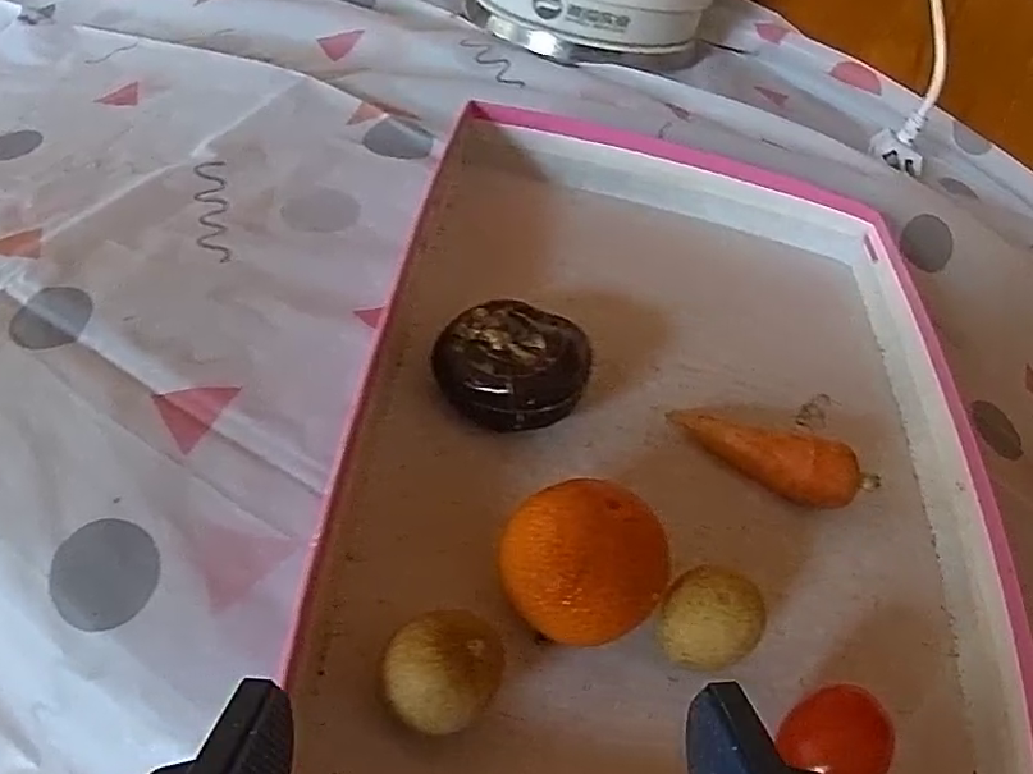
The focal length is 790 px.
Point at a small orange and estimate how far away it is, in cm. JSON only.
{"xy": [581, 550], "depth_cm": 16.7}
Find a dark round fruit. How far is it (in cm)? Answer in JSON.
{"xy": [510, 365], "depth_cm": 21.2}
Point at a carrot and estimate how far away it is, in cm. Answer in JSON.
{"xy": [809, 468], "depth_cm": 21.8}
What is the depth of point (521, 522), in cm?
17.5
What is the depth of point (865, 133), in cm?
43.6
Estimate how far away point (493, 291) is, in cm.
26.3
